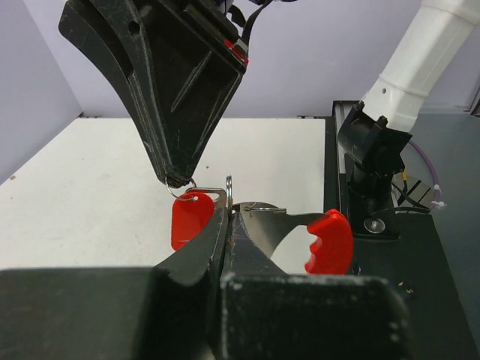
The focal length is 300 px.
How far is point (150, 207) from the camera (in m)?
0.54
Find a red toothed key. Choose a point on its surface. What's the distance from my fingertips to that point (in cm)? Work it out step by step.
Where the fingertips would meet: pixel (228, 217), depth ≈ 14.9 cm
Red toothed key: pixel (332, 250), depth ≈ 17.0 cm
Ahead = object depth - fingertip depth = 17.0 - 14.9 = 2.1 cm
Right of the fingertips ≈ 5.9 cm
Down from the fingertips ≈ 2.2 cm
Straight-line distance = sqrt(ahead^2 + right^2 + down^2) = sqrt(2.1^2 + 5.9^2 + 2.2^2) = 6.6 cm
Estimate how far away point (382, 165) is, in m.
0.41
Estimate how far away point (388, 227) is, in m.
0.44
